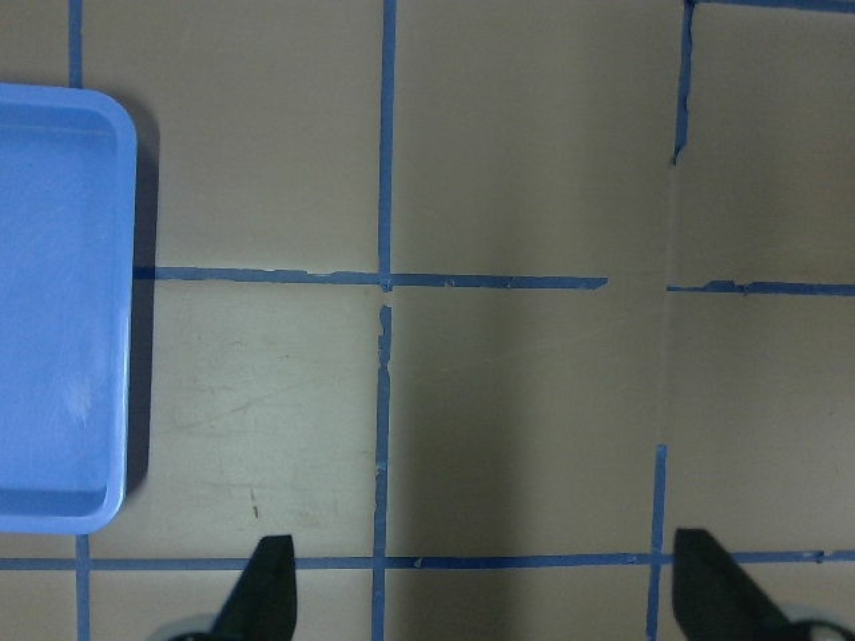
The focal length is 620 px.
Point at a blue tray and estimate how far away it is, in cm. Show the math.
Position in the image: (67, 139)
Edges: (68, 90), (68, 533)
Apparent size = 533 − 90 = 443 px
Physical size ≈ 33.1 cm
Distance from the camera = focal length × physical size / apparent size = 620 × 33.1 / 443 = 46.3 cm
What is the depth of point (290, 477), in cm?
51.0
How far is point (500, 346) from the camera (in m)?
0.52
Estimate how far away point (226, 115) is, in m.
0.48
